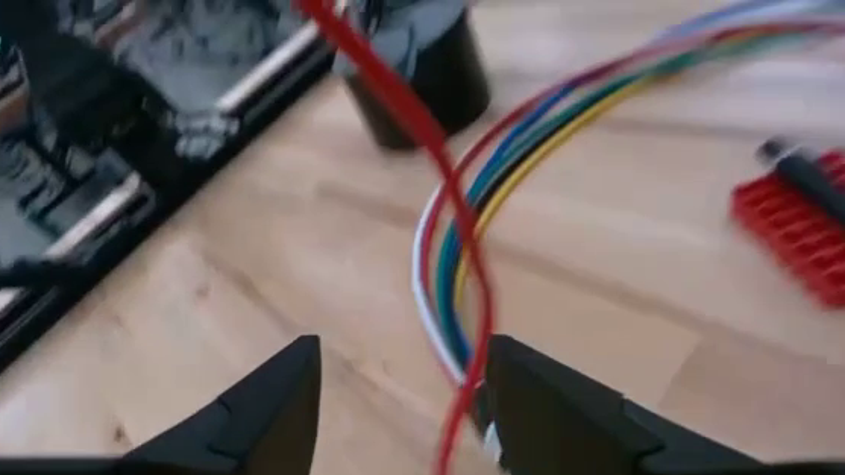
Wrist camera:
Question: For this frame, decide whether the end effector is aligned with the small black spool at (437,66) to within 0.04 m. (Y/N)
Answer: N

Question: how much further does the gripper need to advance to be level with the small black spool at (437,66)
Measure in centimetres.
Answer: The small black spool at (437,66) is 26.7 cm ahead.

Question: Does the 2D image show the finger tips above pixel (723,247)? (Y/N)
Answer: N.

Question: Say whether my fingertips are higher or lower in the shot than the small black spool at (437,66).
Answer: The fingertips are lower in the shot.

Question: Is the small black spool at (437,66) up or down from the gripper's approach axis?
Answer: In the gripper's frame, the vertical direction toward the small black spool at (437,66) is up.

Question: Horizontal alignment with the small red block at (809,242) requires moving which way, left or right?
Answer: The small red block at (809,242)? right.

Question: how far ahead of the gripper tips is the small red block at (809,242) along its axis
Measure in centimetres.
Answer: About 8.7 cm along the axis.

